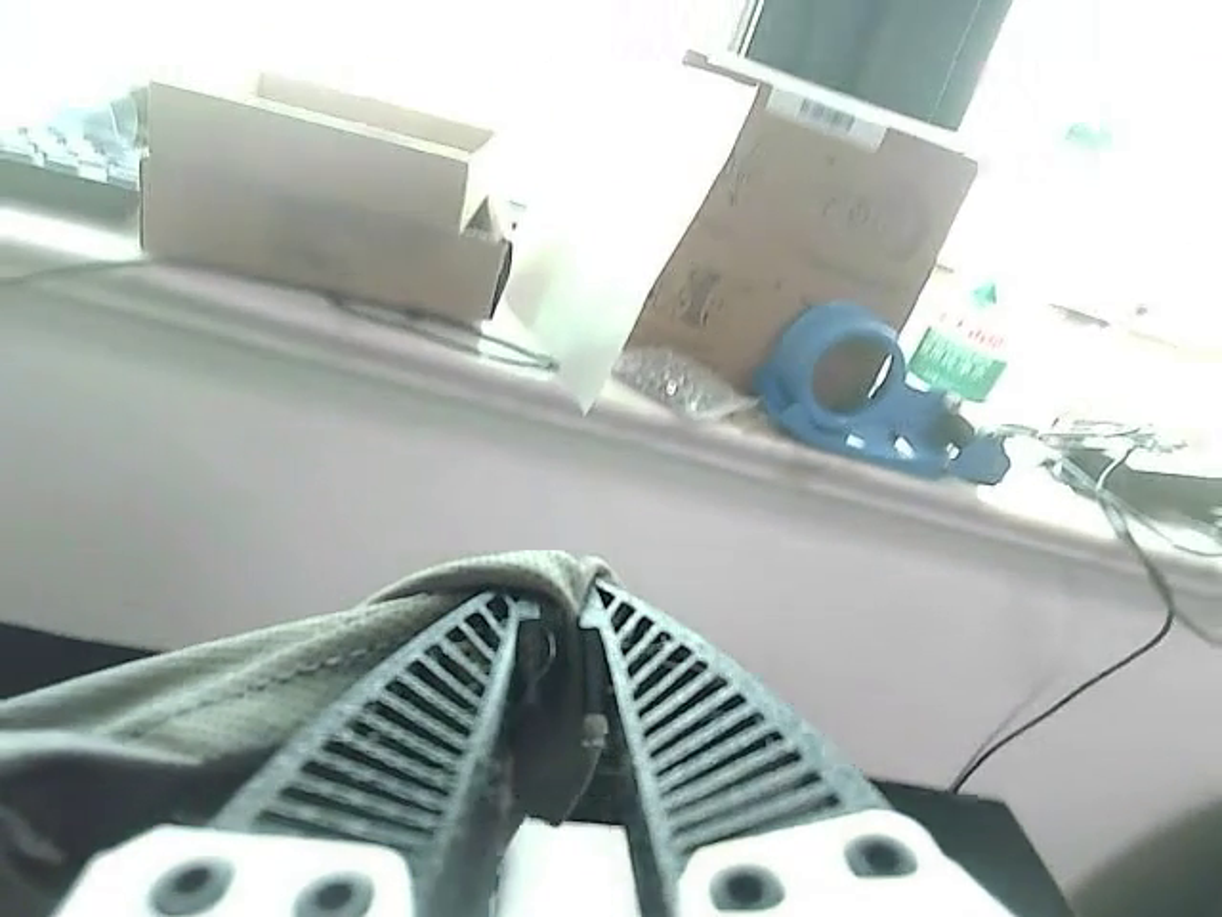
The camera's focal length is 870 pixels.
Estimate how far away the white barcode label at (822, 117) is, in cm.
62.6
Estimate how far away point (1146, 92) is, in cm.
88.4
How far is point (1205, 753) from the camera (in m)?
0.705
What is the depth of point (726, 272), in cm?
63.5
